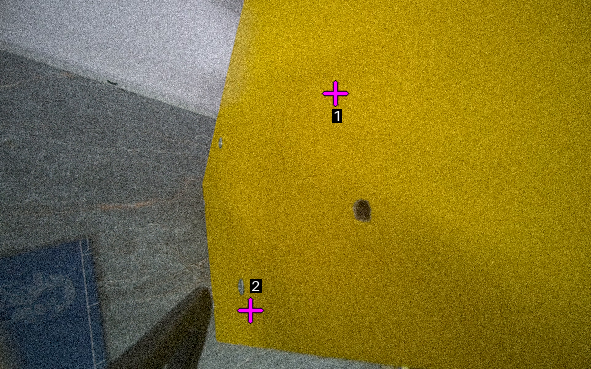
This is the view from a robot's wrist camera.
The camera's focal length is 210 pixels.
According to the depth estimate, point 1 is 6.8 centimetres from the camera.
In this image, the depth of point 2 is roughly 13.8 centimetres.
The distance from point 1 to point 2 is 13.6 centimetres.
